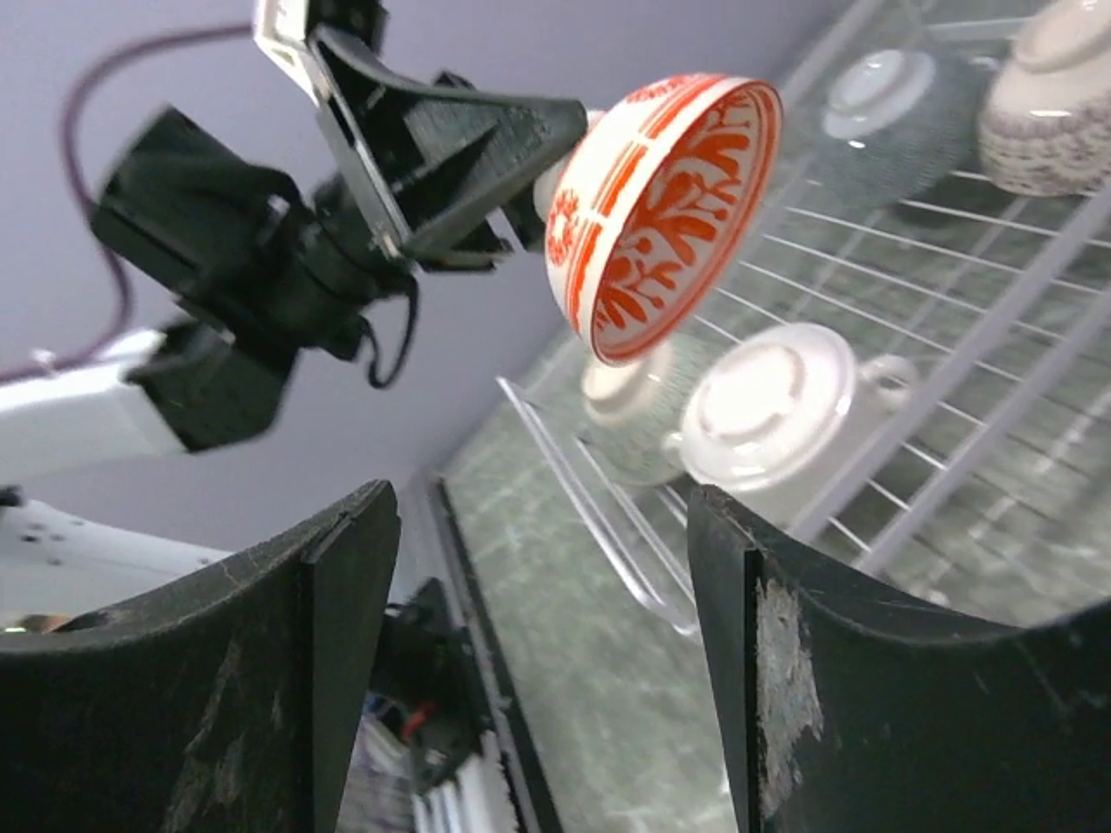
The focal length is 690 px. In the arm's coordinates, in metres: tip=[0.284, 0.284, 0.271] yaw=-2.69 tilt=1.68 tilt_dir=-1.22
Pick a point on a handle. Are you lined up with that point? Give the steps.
Handle: at (891, 377)
Spot straight below the gripper: (1007, 799)
Error right in the image ≈ 0.048 m (as if seen from straight overhead; perspective puts the point's pixel left of the landing spot)
Error up in the image ≈ 0.158 m
Image right, in the arm's axes = (cos(yaw), sin(yaw)) = (cos(-2.69), sin(-2.69)) = (-0.900, -0.436)
Image up, in the arm's axes = (-sin(yaw), cos(yaw)) = (0.436, -0.900)
Move = error right * image right + error up * image up = 0.048 * (-0.900, -0.436) + 0.158 * (0.436, -0.900) = (0.026, -0.163) m
New position = tip + move = (0.284, 0.284) + (0.026, -0.163) = (0.310, 0.121) m
Distance to move = sqrt(0.026^2 + (-0.163)^2) = 0.165 m
Lined up (within 0.02 m)? 0.165 >= 0.02, so no
